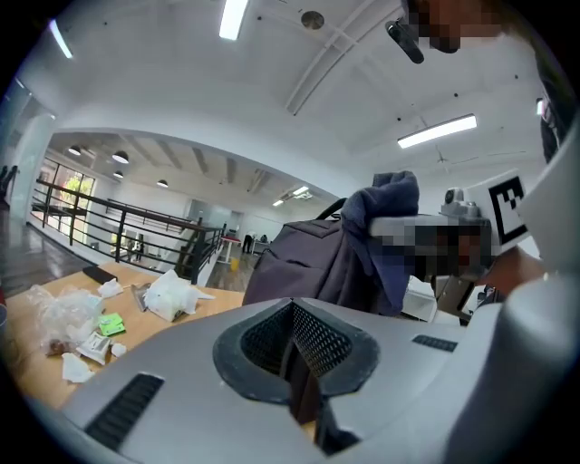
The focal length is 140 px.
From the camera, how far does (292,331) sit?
0.10 m

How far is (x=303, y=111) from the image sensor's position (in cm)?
204.4

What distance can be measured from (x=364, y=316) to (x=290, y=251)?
21.7 cm

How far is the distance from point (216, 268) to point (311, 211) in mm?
3611

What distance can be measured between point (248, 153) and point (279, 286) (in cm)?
218.8

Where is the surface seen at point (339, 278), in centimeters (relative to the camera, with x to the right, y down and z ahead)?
(6.3, 6.1, 16.6)

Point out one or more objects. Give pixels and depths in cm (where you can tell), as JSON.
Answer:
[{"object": "backpack", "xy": [304, 264]}, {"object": "cloth", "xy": [360, 214], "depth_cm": 13.0}]

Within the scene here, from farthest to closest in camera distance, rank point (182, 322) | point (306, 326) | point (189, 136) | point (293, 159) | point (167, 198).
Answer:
point (167, 198)
point (293, 159)
point (189, 136)
point (182, 322)
point (306, 326)

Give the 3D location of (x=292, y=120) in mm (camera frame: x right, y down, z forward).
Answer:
(35, -2067, 2126)

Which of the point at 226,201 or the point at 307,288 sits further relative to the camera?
the point at 226,201

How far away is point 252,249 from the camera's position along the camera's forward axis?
5499mm

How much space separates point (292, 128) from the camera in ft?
7.03

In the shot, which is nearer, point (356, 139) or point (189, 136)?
point (189, 136)

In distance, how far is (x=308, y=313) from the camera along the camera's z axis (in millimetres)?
86

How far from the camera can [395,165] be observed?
2539mm

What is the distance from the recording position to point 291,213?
536.0 cm

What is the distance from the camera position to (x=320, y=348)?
7.0 cm

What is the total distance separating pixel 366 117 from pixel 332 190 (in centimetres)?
152.6
